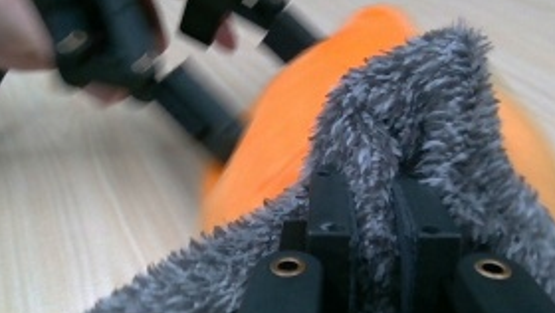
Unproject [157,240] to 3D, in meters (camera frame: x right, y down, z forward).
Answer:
(-0.064, 0.046, 0.240)

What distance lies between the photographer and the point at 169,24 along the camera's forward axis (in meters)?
0.445

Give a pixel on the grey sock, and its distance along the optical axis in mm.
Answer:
(417, 98), 92 mm

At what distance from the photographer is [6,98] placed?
1.220 ft

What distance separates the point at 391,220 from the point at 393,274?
0.010 meters

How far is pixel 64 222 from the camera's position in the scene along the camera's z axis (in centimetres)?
25.8

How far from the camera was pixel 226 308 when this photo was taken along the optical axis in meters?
0.082

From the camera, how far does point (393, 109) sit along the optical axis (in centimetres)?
9.4

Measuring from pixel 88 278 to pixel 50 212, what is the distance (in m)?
0.061

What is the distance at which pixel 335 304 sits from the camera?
0.239 feet

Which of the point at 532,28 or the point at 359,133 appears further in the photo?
the point at 532,28

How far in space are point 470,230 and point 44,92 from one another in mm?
374

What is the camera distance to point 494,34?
0.367m

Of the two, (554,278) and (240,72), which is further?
(240,72)

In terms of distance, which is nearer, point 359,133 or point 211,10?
point 359,133

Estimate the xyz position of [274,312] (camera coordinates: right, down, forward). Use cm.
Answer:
(0.0, 2.1, 5.8)

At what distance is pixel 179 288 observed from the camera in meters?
0.087

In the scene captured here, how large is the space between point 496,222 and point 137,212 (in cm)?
21.3
